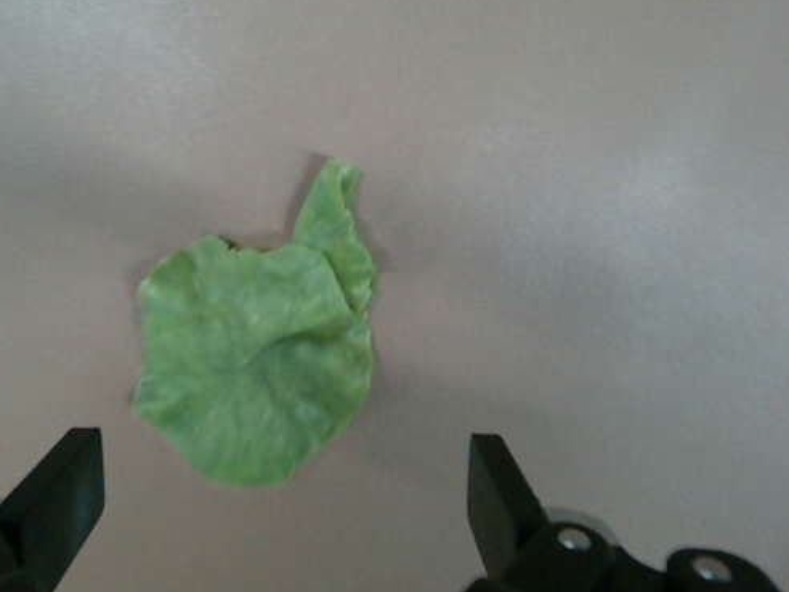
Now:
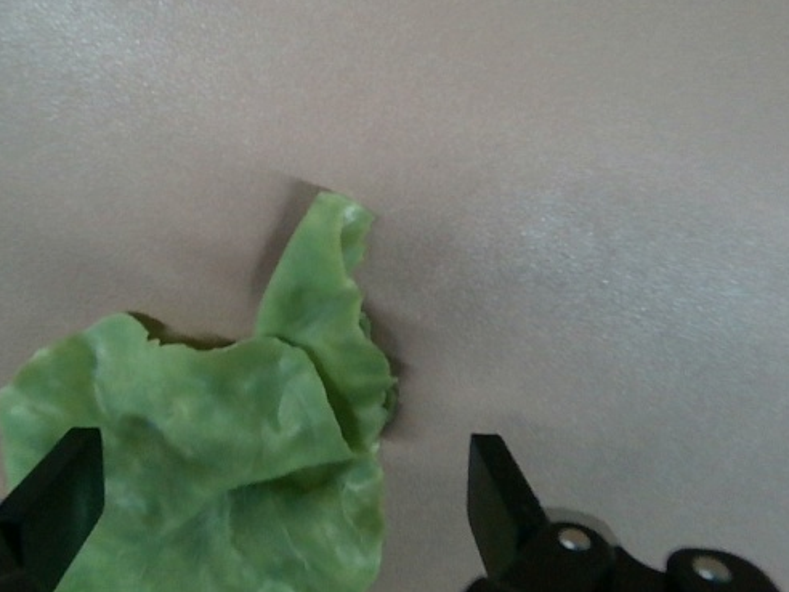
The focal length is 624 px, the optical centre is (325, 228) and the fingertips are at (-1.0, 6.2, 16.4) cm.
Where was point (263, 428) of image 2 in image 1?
[298, 300]
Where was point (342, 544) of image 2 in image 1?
[346, 372]
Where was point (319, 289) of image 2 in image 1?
[329, 216]
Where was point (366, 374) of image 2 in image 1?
[358, 265]
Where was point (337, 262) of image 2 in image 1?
[339, 200]
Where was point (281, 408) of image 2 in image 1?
[308, 286]
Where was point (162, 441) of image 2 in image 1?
[238, 310]
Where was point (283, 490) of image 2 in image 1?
[310, 340]
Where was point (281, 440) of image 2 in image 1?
[309, 306]
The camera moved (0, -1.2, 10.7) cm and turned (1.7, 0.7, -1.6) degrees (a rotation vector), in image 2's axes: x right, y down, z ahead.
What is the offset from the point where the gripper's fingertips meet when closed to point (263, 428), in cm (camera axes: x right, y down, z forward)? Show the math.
In image 1: (298, 300)
Lens distortion: small
Without the rotation = (298, 300) rotated by (-1.7, -0.7, 1.6) degrees = (288, 318)
Shift in y = 318 − 428 = -110 px
Pixels from centre = 318 − 228 = 90 px
Depth = (focal length × move down − pixels from centre × move ahead) / shift = (624 × (-1.2) − 90 × 10.7) / (-110) = (-748.8 − 963) / (-110) = -1711.8 / (-110) = 15.6 cm
Right of the camera = (x − centre x) × depth / focal length = (263 − 325) × 15.6 / 624 = -1.5 cm
Down from the camera = (y − centre y) × depth / focal length = (428 − 228) × 15.6 / 624 = 5.0 cm
Offset = (right, down, depth) − fingertips = (-1.5, 5.0, 15.6) − (-1.0, 6.2, 16.4) = (-0.5, -1.2, -0.8) cm
Would the fingertips close on that exact spot? maybe
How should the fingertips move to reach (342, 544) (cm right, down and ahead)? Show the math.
In image 1: (346, 372)
Lens distortion: small
Without the rotation = (346, 372) rotated by (-1.7, -0.7, 1.6) degrees = (334, 392)
Shift in y = 392 − 544 = -152 px
Pixels from centre = 392 − 228 = 164 px
Depth = (focal length × move down − pixels from centre × move ahead) / shift = (624 × (-1.2) − 164 × 10.7) / (-152) = (-748.8 − 1754.8) / (-152) = -2503.6 / (-152) = 16.5 cm
Right of the camera = (x − centre x) × depth / focal length = (342 − 325) × 16.5 / 624 = 0.4 cm
Down from the camera = (y − centre y) × depth / focal length = (544 − 228) × 16.5 / 624 = 8.4 cm
Offset = (right, down, depth) − fingertips = (0.4, 8.4, 16.5) − (-1.0, 6.2, 16.4) = (1.4, 2.2, 0.1) cm
Would the fingertips close on that exact spot? no
